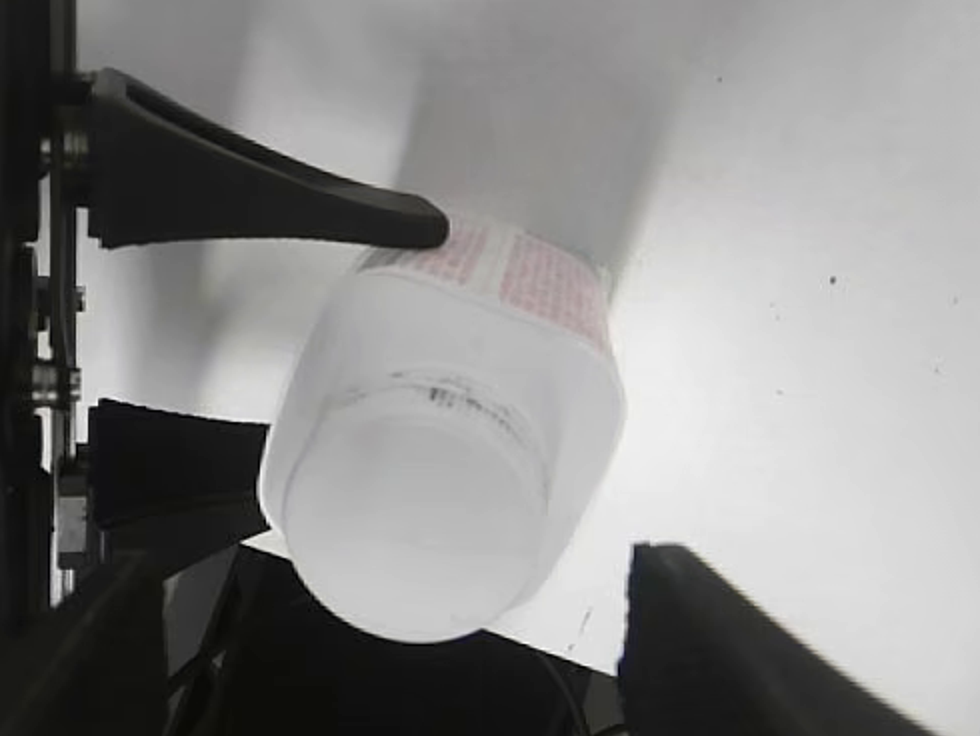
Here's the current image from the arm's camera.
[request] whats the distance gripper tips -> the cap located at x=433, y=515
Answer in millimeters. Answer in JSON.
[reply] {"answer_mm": 23}
